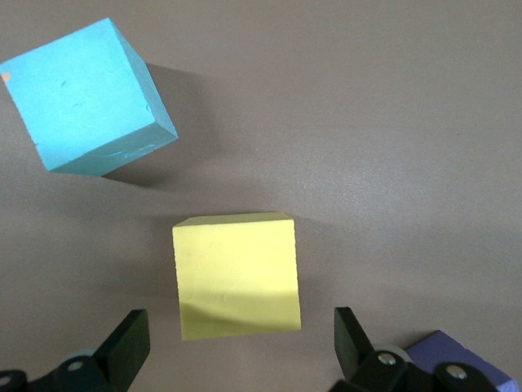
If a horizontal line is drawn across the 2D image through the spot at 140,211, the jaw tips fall below it.
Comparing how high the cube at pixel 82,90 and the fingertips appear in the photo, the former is higher.
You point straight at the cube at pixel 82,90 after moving 8.1cm left and 11.4cm up.
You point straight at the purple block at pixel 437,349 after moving 13.3cm right and 5.1cm down.
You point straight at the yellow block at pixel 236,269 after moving 0.3cm left and 2.2cm up.
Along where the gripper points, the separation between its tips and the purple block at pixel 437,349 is 4.6cm.
